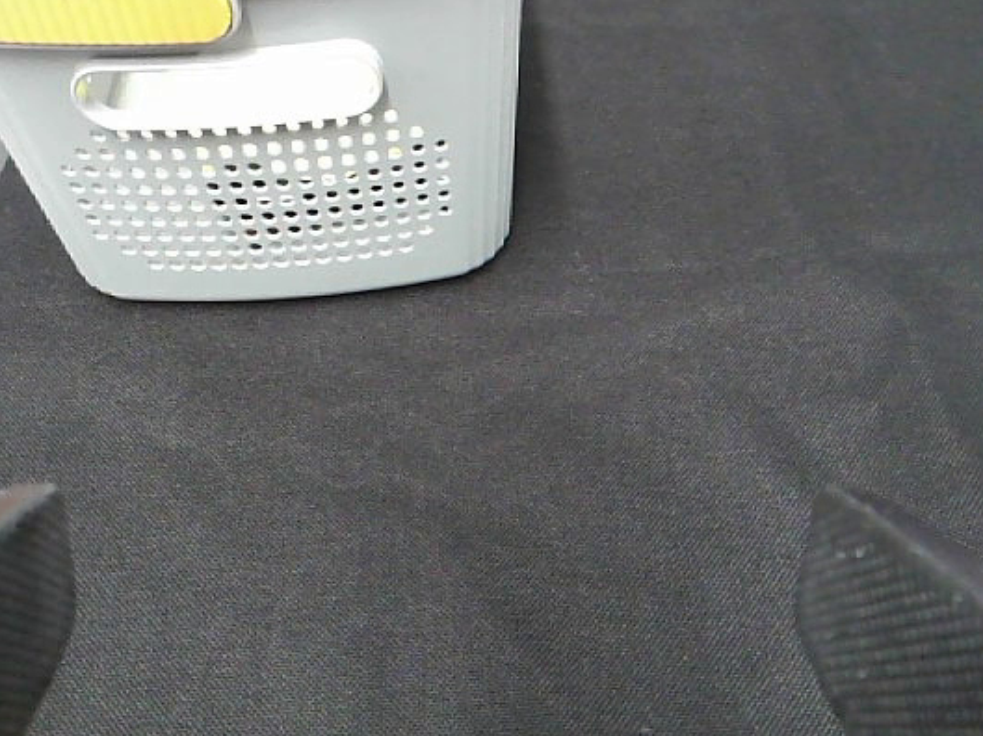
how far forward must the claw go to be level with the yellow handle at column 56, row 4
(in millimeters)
I'd say 238 millimeters.
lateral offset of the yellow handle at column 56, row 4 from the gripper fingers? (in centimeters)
Looks like 13.0 centimeters to the left.
